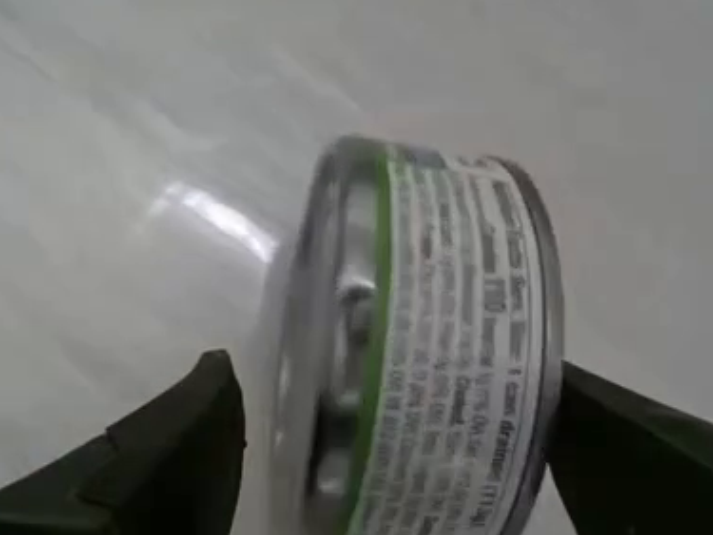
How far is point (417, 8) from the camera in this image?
0.192 metres

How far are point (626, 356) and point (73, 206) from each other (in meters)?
0.160

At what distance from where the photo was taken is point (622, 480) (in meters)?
0.080

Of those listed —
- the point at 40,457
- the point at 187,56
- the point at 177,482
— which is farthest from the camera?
the point at 187,56

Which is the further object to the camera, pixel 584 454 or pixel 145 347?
pixel 145 347

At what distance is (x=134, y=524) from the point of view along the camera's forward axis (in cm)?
5.9

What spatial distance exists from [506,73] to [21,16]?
0.466 ft

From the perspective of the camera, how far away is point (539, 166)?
0.189 m

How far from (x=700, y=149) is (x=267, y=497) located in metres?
0.173

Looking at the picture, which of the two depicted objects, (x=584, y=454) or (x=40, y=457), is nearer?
(x=584, y=454)

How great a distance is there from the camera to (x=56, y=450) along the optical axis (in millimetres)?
145

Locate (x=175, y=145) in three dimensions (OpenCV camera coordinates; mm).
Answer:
(-49, -33, 167)

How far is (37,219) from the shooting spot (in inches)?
6.11

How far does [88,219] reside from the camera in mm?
158

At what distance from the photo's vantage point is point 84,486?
0.060 m

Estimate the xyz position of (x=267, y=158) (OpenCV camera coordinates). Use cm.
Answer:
(-2.5, -3.0, 17.1)

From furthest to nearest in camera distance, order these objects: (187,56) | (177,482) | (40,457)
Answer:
1. (187,56)
2. (40,457)
3. (177,482)

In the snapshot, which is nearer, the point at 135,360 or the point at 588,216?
the point at 135,360

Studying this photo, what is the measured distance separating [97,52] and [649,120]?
0.170 meters

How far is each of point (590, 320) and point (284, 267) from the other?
0.091 metres

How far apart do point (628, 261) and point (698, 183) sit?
1.54 inches

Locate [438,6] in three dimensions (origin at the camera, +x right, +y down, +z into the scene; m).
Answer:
(0.026, -0.082, 0.194)

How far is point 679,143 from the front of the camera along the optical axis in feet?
0.662
